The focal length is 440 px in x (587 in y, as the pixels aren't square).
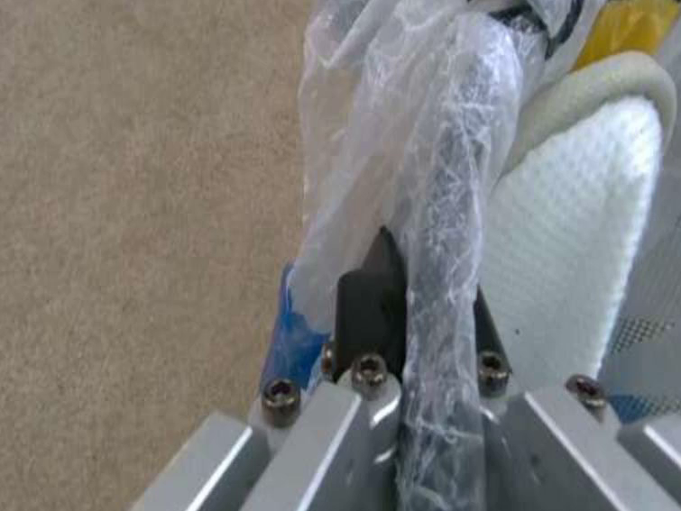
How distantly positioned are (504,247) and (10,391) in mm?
377

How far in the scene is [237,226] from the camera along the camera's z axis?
402 millimetres

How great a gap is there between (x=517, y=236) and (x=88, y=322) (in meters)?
0.351

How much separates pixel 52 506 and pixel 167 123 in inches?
10.19

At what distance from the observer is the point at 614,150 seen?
12.4 cm

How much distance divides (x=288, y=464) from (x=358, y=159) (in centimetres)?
7.1

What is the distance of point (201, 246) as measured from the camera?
393 mm

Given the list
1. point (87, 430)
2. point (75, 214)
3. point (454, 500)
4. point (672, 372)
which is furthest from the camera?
point (75, 214)

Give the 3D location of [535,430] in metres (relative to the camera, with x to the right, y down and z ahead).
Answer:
(0.036, 0.024, 0.078)

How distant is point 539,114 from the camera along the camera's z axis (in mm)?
120

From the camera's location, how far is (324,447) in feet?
0.243

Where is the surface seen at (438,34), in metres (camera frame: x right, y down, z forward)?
(0.024, -0.040, 0.106)

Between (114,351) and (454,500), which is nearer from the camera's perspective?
(454,500)

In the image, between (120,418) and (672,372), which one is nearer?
(672,372)

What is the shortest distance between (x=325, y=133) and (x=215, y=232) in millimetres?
274

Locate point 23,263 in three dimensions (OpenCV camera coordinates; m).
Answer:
(-0.265, 0.005, 0.377)

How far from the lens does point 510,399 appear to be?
0.088 metres

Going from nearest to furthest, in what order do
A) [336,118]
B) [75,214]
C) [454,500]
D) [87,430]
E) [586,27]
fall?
[454,500]
[586,27]
[336,118]
[87,430]
[75,214]

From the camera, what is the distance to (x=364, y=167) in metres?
0.123

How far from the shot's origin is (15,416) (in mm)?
338

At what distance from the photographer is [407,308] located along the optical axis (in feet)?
0.346

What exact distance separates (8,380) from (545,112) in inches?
15.71
